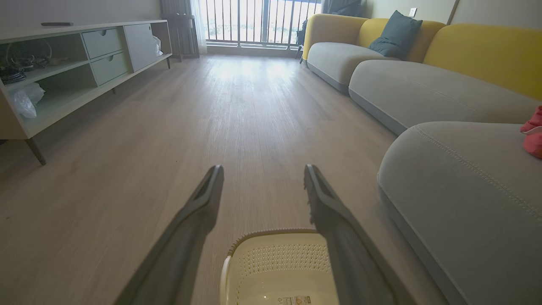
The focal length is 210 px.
**Question:** Which is closer to where the photo was taken from, the surface at (362, 92) or the surface at (129, 125)?
**Answer:** The surface at (129, 125)

**Question:** how far apart the surface at (362, 92) and the surface at (206, 126)
**Answer:** Around 3.6 ft

**Question:** closer to camera: the surface at (184, 193) or the surface at (62, 14)?
**Answer:** The surface at (184, 193)

**Question:** If I'm looking through this camera, how far away is the surface at (440, 70)?
**Answer:** Around 3.9 ft

